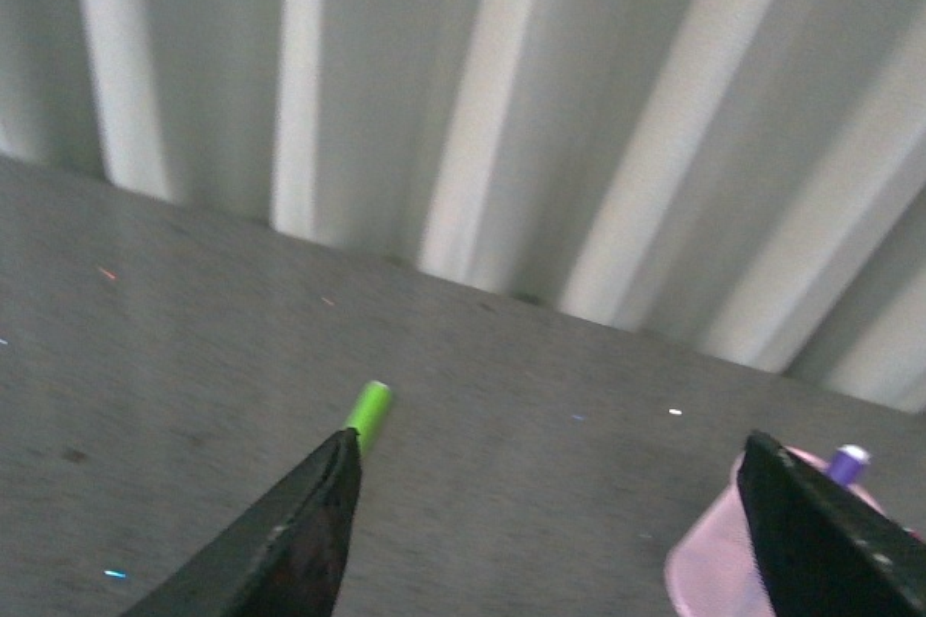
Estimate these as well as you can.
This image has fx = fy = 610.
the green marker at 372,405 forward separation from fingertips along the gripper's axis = 26 centimeters
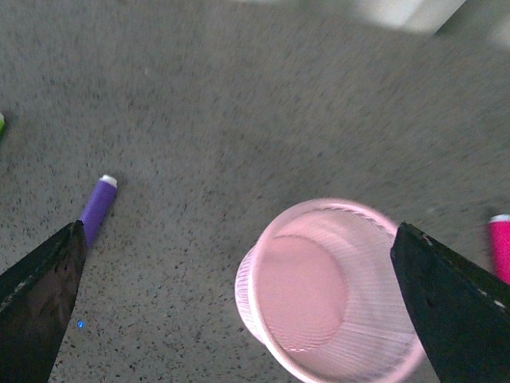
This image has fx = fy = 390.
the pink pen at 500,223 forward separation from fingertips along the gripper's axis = 17 centimeters
